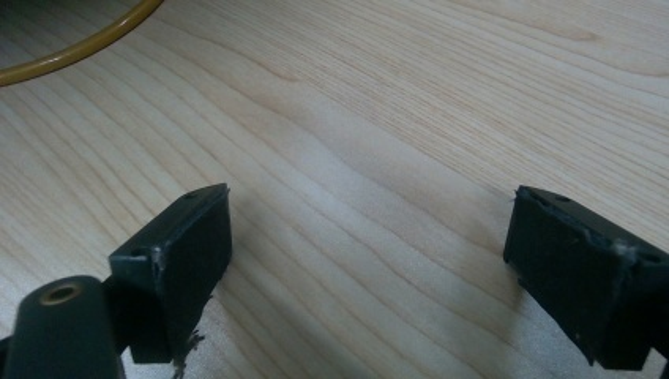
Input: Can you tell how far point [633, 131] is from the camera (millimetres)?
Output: 119 mm.
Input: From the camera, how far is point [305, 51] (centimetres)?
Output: 14.1 cm.
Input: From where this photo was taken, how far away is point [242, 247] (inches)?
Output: 3.9 in.
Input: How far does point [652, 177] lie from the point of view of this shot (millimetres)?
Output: 111 mm.
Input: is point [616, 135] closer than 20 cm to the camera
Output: Yes.
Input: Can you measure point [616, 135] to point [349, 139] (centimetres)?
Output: 9.3 cm.
